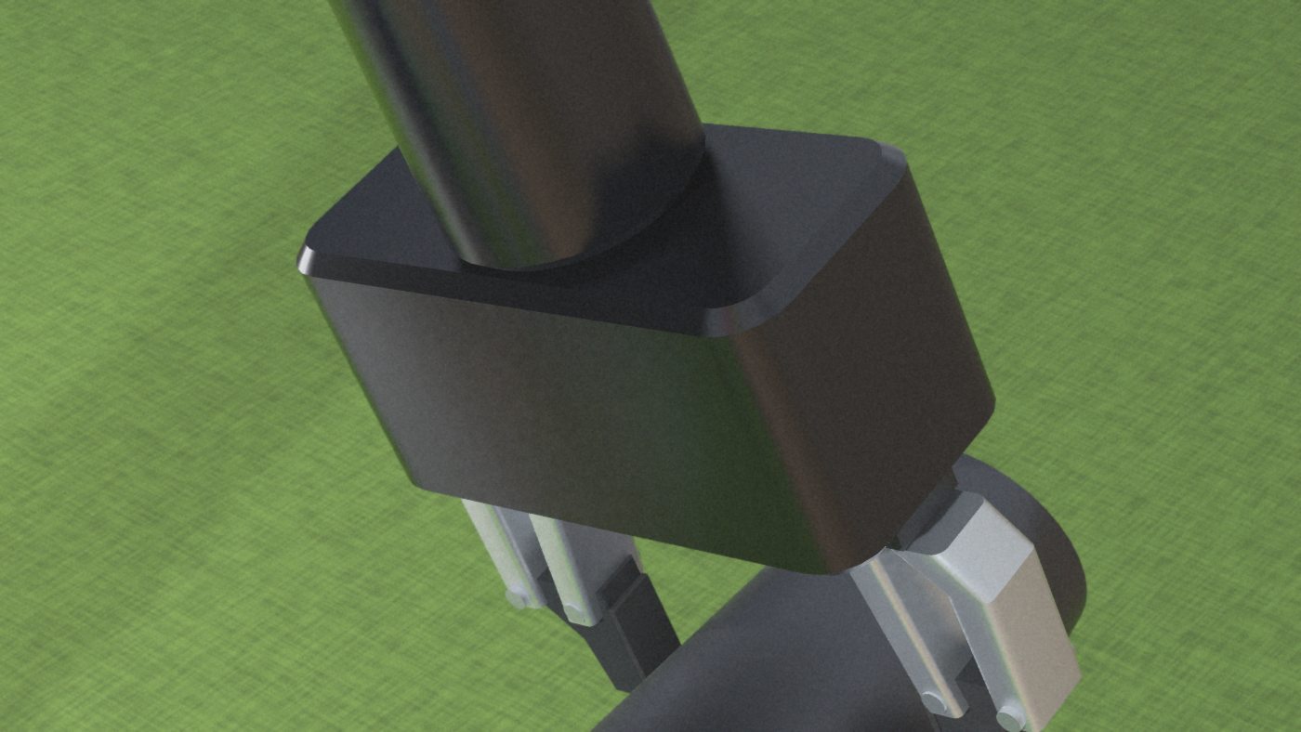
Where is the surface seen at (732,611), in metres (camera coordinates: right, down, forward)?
(0.014, 0.043, 0.513)

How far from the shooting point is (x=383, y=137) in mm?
1467

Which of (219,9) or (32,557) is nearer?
(32,557)

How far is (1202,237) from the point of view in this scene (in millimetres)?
1355

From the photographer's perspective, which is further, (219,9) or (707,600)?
(219,9)

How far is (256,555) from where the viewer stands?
1173 mm

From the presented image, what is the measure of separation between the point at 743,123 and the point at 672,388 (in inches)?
41.04

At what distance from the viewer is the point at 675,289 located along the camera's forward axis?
426mm

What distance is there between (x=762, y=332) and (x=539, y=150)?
0.043m

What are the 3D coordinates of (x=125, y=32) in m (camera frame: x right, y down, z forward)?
(-0.283, -0.180, 1.580)

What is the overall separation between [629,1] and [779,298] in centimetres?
5.1

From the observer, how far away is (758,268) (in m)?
0.422

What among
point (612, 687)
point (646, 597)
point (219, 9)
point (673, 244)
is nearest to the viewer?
point (673, 244)

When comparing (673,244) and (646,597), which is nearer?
(673,244)

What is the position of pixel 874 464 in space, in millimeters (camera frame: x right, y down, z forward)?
(33, 15, 437)

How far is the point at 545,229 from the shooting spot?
0.436 metres

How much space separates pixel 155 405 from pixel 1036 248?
0.408 m

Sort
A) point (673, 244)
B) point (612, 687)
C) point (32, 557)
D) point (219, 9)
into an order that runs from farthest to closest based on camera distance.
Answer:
point (219, 9)
point (32, 557)
point (612, 687)
point (673, 244)

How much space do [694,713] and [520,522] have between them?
60 mm

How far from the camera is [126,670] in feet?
3.652

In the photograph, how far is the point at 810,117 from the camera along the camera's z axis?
146.8 cm

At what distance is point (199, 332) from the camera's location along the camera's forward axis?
51.87 inches

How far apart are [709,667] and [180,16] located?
1.153 meters
